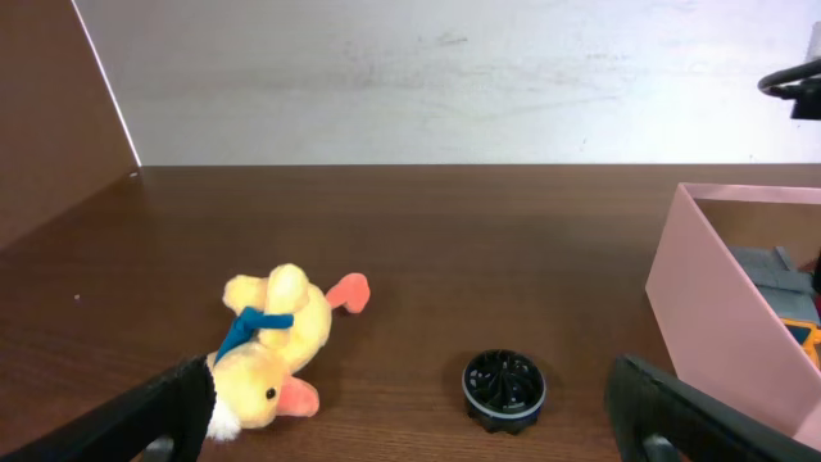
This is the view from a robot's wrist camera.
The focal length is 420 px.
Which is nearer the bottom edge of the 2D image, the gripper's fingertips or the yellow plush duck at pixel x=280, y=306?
the gripper's fingertips

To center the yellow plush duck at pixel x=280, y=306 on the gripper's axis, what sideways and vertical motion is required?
left by 8.8cm / down by 9.4cm

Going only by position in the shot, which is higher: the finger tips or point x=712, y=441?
the finger tips

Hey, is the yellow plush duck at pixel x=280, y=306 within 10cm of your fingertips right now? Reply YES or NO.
NO

